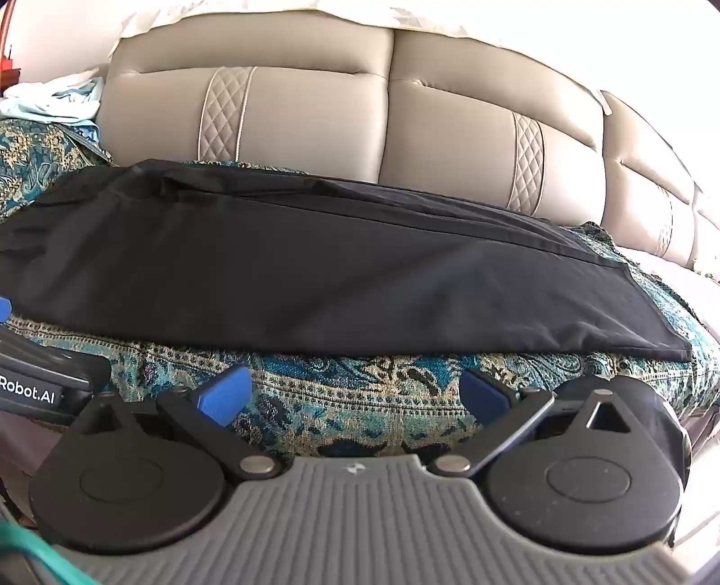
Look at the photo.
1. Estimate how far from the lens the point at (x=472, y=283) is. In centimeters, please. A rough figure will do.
Relative to the camera, the point at (x=472, y=283) sits at a depth of 30 centimeters.
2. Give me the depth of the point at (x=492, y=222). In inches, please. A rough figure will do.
The camera is separated from the point at (x=492, y=222) by 16 inches.
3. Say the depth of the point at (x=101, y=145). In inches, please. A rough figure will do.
The estimated depth of the point at (x=101, y=145) from the camera is 22 inches.
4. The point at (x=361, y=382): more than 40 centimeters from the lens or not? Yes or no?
no
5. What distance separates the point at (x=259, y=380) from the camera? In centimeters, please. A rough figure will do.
From the lens, the point at (x=259, y=380) is about 19 centimeters away.
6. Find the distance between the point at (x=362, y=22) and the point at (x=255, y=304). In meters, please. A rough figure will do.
Between the point at (x=362, y=22) and the point at (x=255, y=304), the distance is 0.71 meters.
